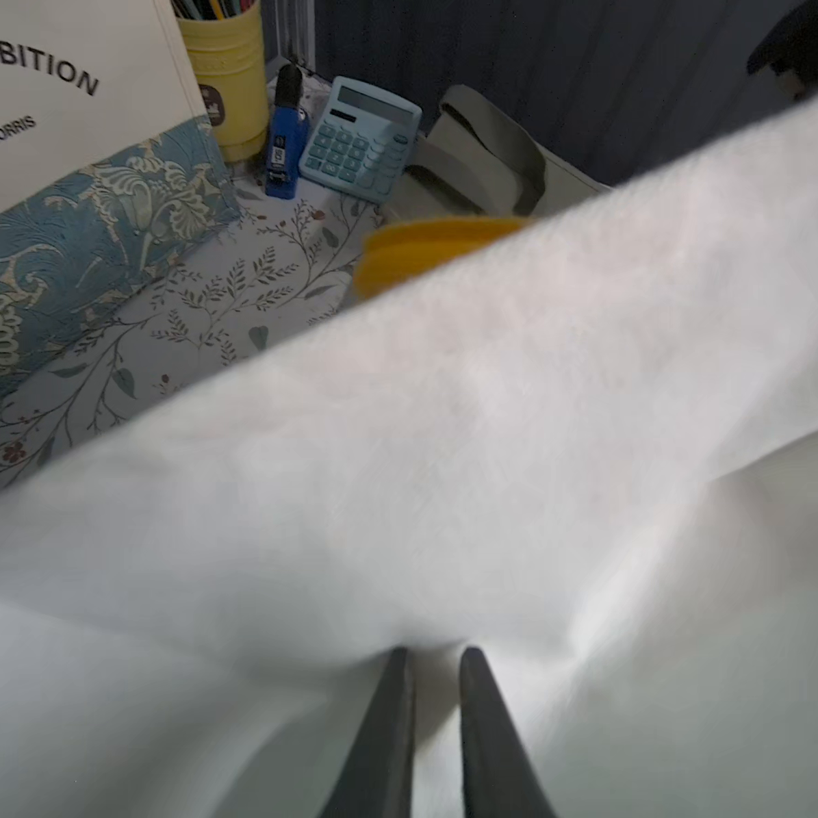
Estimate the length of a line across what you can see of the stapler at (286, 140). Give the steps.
Actual size ≈ 16.1 cm
Edge pixels: (278, 197), (298, 65)
Size in pixels = sqrt((298 - 278)^2 + (197 - 65)^2) = 134 px
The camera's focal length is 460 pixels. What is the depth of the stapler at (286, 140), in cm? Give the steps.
Distance from the camera = focal length * actual size / size in pixels = 460 * 16.1 / 134 = 55.3 cm
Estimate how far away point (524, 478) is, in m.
0.075
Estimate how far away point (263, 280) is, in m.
0.482
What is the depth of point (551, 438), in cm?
7.1
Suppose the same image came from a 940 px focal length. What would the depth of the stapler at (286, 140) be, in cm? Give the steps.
Distance from the camera = focal length * actual size / size in pixels = 940 * 16.1 / 134 = 112.9 cm
